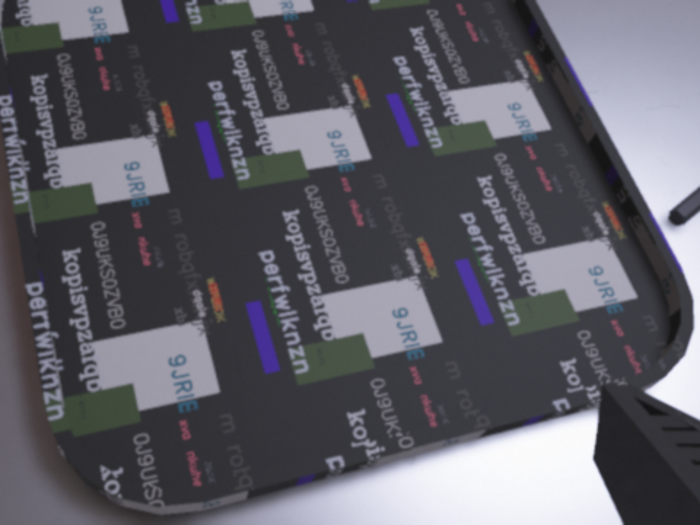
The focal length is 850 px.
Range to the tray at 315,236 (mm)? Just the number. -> 377
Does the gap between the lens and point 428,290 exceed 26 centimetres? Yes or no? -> Yes.
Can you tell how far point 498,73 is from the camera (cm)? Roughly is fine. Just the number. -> 44
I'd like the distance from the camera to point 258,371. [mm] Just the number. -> 341
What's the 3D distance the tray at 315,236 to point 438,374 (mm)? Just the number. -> 80
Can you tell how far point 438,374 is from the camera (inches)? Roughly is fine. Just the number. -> 14
